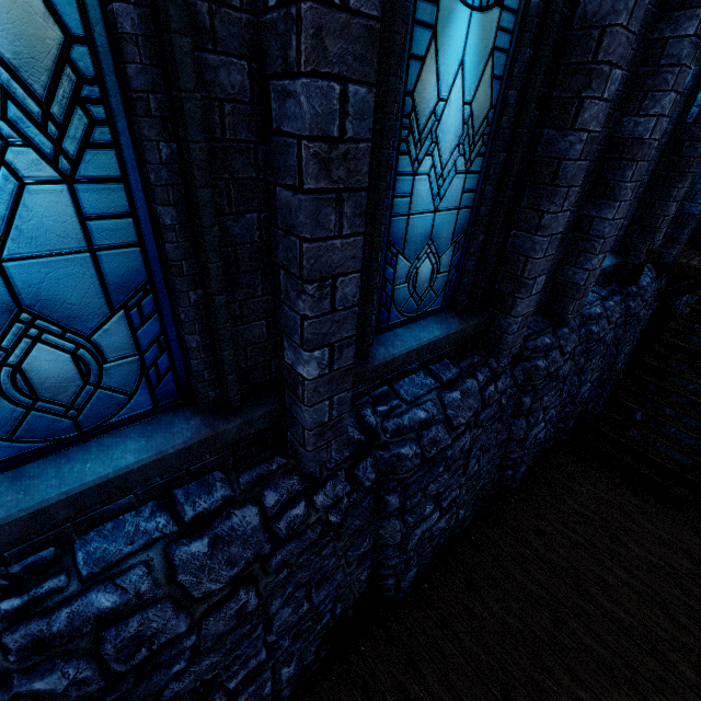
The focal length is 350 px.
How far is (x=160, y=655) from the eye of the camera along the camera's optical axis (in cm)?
245

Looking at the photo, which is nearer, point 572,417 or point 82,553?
point 82,553

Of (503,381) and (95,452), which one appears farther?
(503,381)

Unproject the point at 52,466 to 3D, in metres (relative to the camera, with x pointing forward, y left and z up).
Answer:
(2.06, 1.75, -0.68)

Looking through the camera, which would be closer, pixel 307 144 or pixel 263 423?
pixel 307 144

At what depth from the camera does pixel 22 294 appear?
1670 millimetres

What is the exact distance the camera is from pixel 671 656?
4.41 meters

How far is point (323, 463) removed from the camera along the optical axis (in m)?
3.29

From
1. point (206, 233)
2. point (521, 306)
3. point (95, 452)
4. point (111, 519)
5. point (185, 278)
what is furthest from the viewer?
point (521, 306)

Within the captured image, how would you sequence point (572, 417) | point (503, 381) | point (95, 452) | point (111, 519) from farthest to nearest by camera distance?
point (572, 417), point (503, 381), point (111, 519), point (95, 452)

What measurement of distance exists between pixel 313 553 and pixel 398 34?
400 cm

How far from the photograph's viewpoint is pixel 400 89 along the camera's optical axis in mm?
2348

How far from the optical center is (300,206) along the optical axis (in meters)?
1.88

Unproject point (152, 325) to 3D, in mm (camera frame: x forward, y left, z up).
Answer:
(2113, 1192, 149)

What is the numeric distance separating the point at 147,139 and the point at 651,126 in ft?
18.5

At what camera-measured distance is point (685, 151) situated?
619cm

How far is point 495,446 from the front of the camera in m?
5.61

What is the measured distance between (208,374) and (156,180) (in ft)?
3.98

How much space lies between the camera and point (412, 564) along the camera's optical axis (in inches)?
184

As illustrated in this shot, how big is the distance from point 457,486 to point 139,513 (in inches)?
154

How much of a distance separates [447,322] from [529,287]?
1072 mm

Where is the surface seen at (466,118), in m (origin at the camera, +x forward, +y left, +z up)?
(2.95, -0.97, 1.95)

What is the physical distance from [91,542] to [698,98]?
10033 mm
